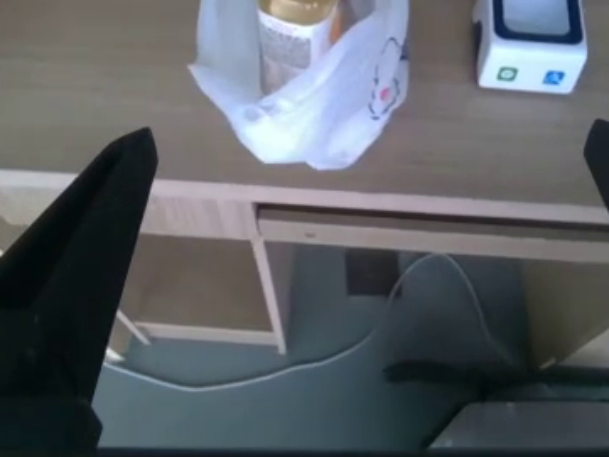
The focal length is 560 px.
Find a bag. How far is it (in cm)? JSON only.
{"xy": [314, 123], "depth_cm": 41.9}
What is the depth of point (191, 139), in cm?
52.9
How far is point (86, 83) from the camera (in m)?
0.568
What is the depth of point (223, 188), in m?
0.506
